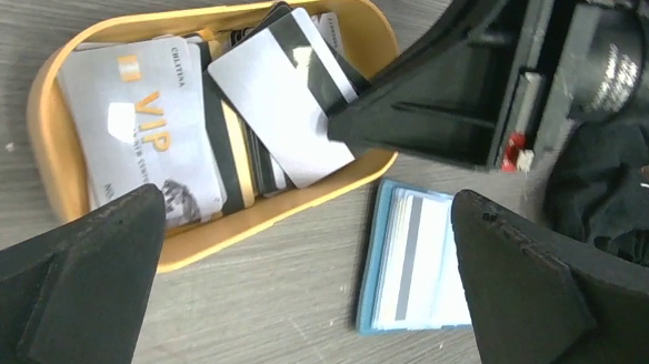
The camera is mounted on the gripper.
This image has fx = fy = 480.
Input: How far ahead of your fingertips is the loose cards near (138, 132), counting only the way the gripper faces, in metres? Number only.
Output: 0.056
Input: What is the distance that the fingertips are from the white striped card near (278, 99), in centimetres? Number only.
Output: 9.4
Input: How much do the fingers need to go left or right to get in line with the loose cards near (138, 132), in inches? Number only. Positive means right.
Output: -3.0
